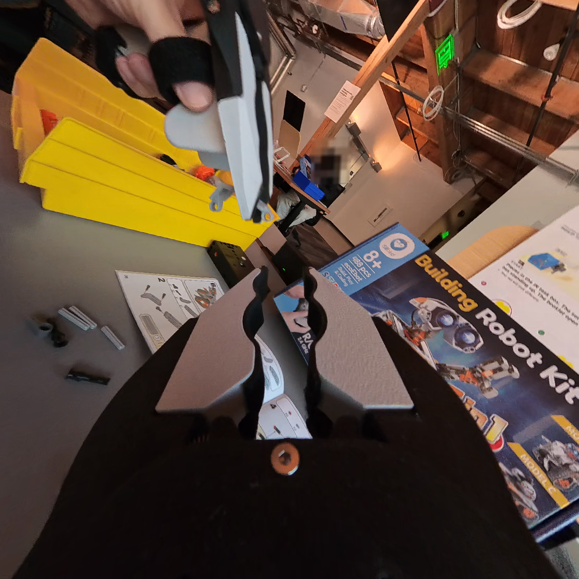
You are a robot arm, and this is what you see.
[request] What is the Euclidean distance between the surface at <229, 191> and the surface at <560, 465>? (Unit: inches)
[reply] 13.6 in
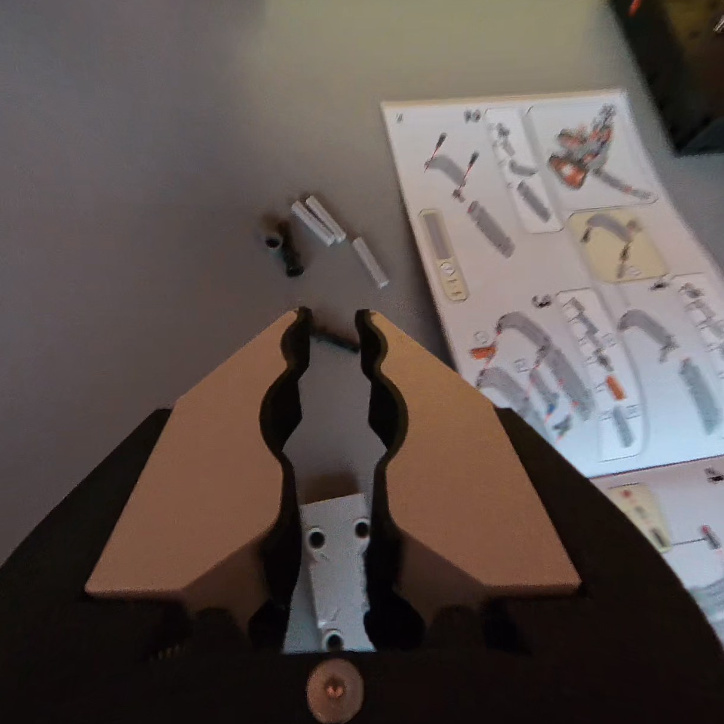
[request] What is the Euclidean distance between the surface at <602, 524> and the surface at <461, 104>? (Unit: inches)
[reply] 8.5 in
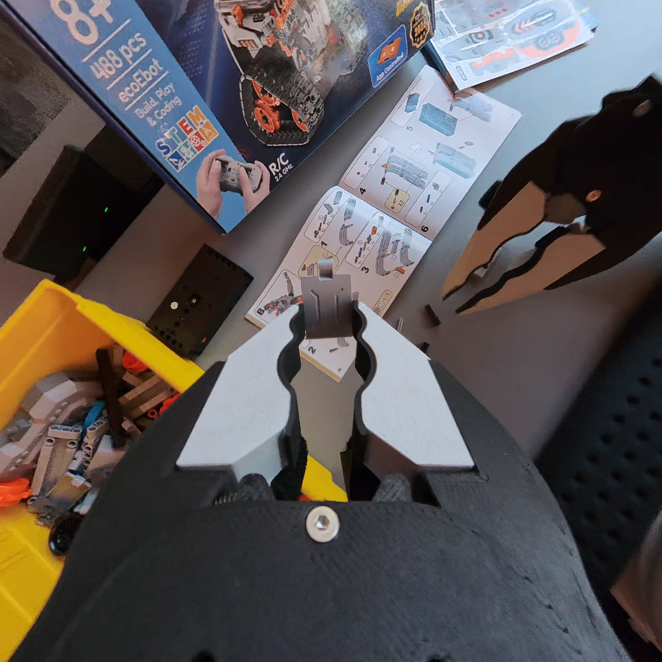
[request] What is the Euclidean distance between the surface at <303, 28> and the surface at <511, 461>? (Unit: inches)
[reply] 13.0 in
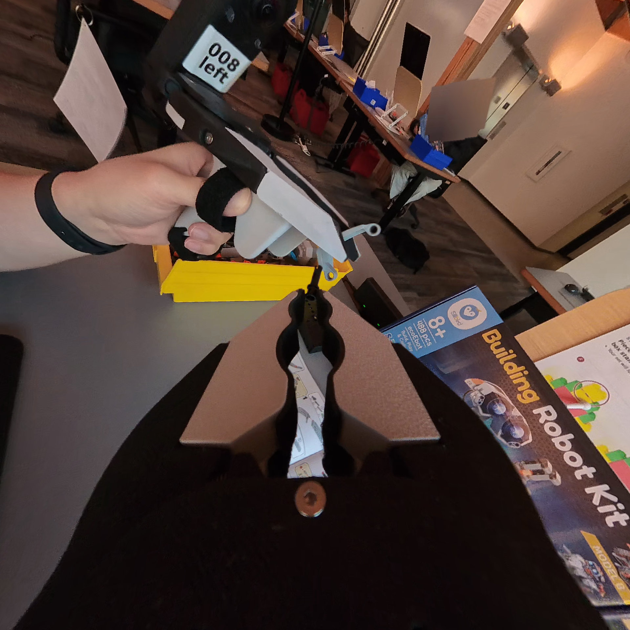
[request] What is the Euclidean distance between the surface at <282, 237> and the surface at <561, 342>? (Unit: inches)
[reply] 15.2 in
